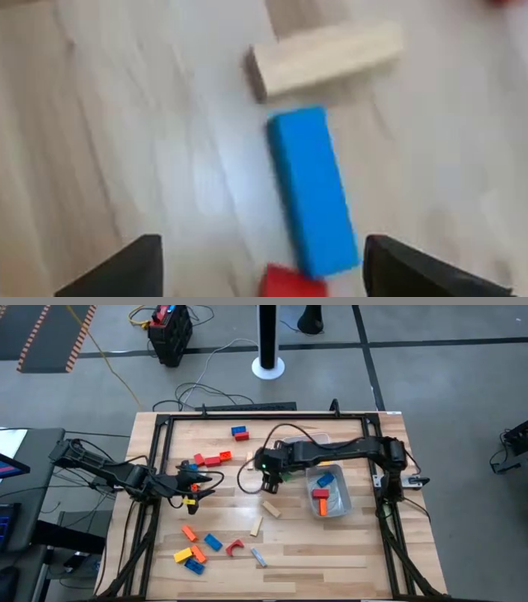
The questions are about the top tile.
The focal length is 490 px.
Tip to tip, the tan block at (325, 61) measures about 8 cm.
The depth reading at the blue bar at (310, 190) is 22 cm.
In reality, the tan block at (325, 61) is 3 cm wide.
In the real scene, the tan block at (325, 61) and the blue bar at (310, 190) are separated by 6 cm, point to point.
